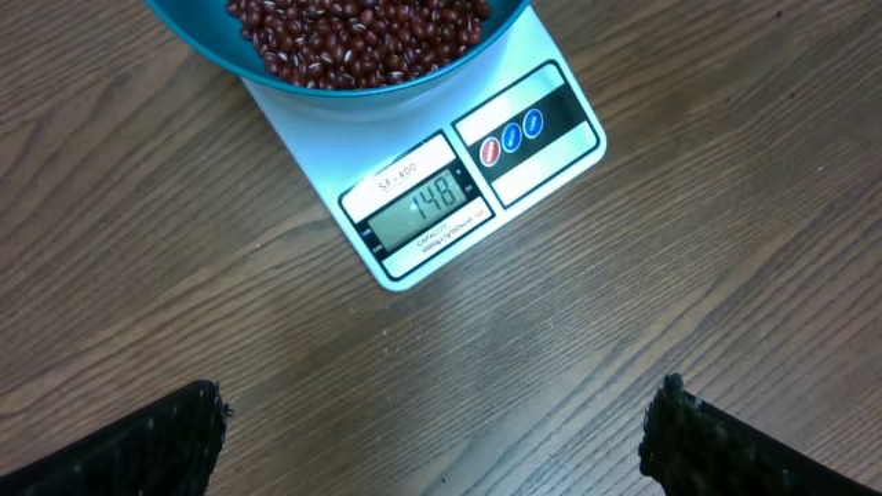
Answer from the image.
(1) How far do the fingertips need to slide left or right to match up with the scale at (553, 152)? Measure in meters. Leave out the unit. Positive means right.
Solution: 0.062
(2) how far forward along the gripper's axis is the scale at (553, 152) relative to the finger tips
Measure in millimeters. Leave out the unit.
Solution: 180
